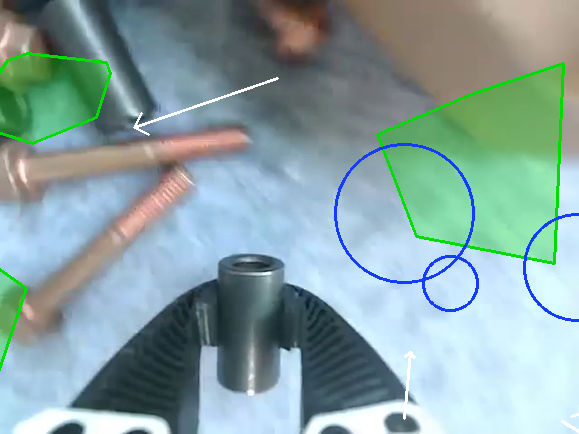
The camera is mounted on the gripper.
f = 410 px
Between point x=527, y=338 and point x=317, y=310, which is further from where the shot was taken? point x=527, y=338
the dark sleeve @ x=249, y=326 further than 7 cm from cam yes
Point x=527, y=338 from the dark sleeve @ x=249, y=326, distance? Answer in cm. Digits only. 11.5
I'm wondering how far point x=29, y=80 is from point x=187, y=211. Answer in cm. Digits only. 6.0
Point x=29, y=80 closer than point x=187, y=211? yes
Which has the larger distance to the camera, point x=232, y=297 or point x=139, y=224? point x=139, y=224
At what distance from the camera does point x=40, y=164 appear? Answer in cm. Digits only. 12.5
